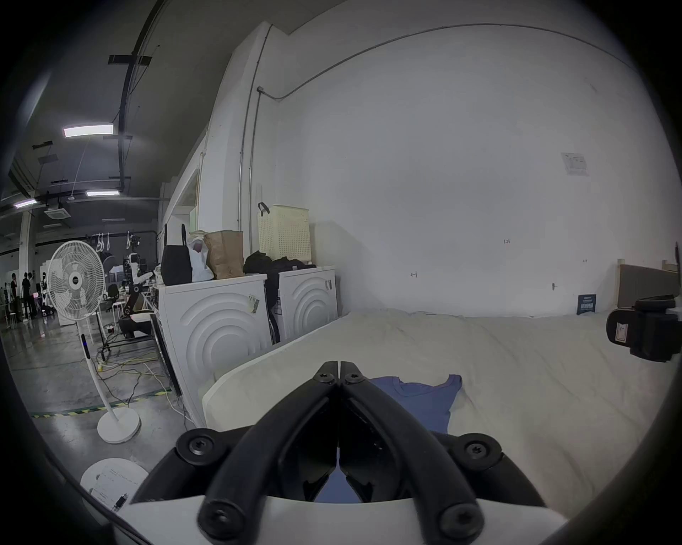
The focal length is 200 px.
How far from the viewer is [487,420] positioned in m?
0.30

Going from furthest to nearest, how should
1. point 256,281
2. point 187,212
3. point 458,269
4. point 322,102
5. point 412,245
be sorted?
point 187,212
point 322,102
point 412,245
point 458,269
point 256,281

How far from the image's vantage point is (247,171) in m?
1.82

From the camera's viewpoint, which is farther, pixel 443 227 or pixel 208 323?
pixel 443 227

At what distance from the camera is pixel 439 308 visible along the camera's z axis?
1.25m

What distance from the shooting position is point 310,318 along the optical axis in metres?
1.33

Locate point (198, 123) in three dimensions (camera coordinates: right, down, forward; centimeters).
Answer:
(-301.1, -316.7, 276.2)

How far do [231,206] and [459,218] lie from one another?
6.399ft

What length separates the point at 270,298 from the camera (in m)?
1.15

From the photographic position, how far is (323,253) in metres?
1.80

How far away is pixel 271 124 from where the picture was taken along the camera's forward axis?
1.99 meters

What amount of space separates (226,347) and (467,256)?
1.46 metres

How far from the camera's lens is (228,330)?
33.51 inches

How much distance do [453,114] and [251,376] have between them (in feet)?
6.28

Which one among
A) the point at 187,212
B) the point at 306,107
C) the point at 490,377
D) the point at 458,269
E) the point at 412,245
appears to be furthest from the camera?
the point at 187,212

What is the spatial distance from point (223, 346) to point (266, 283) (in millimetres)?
454

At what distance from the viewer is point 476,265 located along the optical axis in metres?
1.09

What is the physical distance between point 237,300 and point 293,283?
38.1cm

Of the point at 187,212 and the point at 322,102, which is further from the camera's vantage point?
the point at 187,212

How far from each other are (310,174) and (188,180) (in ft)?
7.62

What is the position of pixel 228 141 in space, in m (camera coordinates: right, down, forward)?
(-1.178, -1.389, 1.606)

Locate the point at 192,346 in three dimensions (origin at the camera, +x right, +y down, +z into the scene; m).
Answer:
(-0.646, 0.320, 0.690)

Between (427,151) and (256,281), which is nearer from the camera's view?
(256,281)
